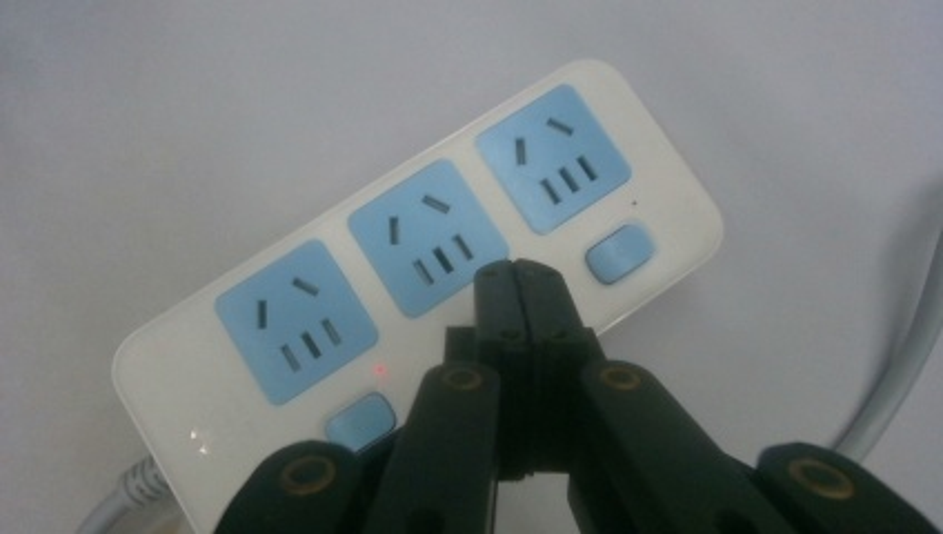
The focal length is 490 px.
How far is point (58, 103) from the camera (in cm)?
16.6
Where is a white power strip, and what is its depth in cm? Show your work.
Pixel: (285, 359)
Opposite edges: (156, 457), (670, 146)
Apparent size = √((670 - 156)² + (457 - 146)²) = 601 px
Physical size ≈ 16.4 cm
Depth = focal length · physical size / apparent size = 490 · 16.4 / 601 = 13.4 cm
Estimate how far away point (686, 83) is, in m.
0.173
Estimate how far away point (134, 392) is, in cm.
12.7
